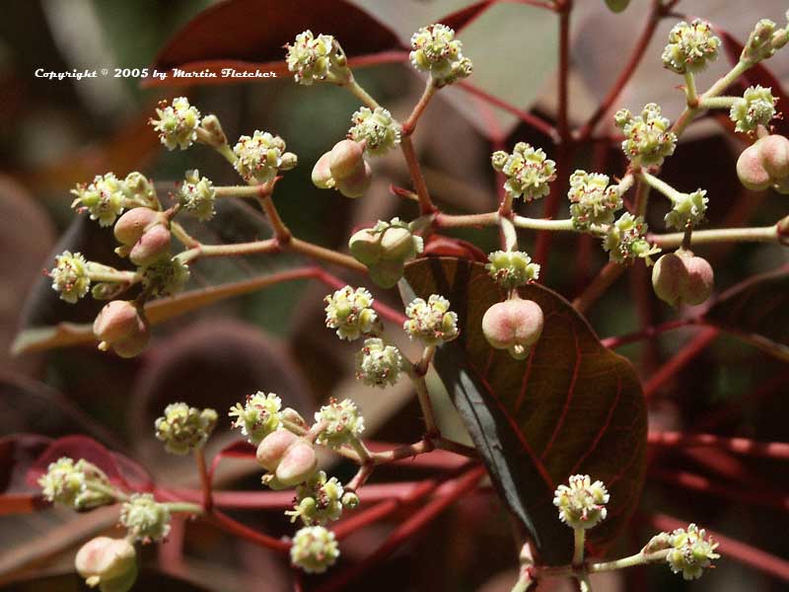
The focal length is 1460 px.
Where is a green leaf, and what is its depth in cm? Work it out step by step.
Position in the image: (541, 406)
Edge pixels: (444, 258), (618, 530)
Span in pixels = sqrt((618 - 444)^2 + (530 - 258)^2) = 323 px
Physical span: about 3.9 cm
Distance = focal length * physical span / span in pixels = 1460 * 3.9 / 323 = 17.6 cm
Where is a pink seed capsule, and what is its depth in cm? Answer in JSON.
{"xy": [513, 326], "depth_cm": 16.0}
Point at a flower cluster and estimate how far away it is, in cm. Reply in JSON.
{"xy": [75, 484], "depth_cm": 17.3}
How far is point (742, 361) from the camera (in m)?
0.255
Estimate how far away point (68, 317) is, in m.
0.216
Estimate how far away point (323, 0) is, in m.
0.206
